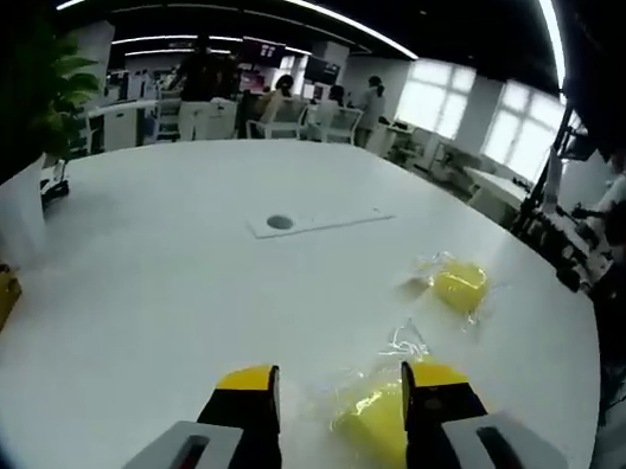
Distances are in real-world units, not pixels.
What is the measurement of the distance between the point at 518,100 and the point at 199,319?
215.87 inches

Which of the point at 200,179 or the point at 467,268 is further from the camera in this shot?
the point at 200,179

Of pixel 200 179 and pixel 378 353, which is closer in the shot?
pixel 378 353

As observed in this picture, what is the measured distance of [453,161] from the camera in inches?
168.16

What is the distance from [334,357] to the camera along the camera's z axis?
0.693 feet

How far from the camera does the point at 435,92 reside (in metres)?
4.327

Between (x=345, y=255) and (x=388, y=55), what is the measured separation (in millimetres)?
6748

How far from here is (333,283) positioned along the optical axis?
0.300m

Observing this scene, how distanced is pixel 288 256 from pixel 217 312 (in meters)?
0.127

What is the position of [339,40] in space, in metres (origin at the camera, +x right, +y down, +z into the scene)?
(0.515, -5.043, 5.068)

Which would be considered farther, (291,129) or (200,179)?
(291,129)

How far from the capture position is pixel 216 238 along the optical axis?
33.2cm

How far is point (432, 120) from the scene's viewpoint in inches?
178.71

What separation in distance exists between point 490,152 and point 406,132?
5.632ft

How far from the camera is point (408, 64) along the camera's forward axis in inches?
182.03

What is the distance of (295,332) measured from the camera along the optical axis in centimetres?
22.9

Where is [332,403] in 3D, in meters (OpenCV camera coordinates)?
(0.012, 0.136, 0.170)

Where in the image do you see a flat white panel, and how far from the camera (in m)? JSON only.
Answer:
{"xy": [318, 220], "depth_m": 0.428}
